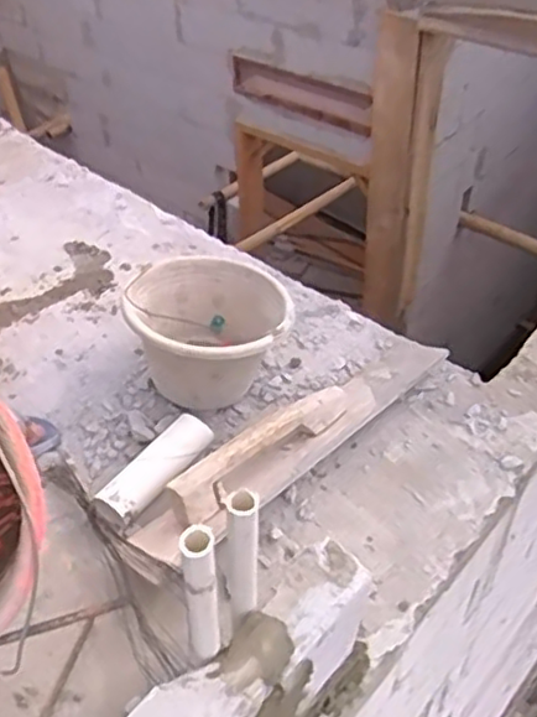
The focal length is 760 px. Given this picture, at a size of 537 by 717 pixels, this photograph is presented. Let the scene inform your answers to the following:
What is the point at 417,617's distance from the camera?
96.5 cm

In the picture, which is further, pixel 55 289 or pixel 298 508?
pixel 55 289

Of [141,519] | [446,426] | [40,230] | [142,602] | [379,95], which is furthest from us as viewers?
[379,95]

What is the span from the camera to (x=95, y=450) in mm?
1123

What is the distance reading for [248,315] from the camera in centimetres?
119.9

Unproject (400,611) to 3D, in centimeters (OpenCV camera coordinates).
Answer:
(16.0, 31.0, 96.3)

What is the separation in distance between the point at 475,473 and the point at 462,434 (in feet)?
0.243

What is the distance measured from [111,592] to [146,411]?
294 mm

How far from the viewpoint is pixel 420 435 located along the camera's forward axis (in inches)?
45.27

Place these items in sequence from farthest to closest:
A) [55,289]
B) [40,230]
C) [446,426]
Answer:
[40,230]
[55,289]
[446,426]

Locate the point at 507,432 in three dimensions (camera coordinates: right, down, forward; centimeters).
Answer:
(35.2, 10.9, 115.8)

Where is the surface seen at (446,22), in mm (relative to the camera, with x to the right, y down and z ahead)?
(595, -1130, 2551)

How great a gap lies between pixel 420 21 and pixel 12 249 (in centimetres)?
176.0

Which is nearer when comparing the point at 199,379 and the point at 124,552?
the point at 124,552

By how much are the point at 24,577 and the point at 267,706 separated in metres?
0.284

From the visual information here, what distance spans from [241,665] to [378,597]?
12.24 inches

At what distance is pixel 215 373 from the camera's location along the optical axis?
1.088 metres

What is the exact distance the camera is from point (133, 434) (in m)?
1.133

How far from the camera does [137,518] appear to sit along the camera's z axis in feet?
3.331

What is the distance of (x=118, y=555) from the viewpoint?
0.942m

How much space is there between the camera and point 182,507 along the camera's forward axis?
0.952 meters

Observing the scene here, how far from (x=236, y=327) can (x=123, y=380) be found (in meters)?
0.203
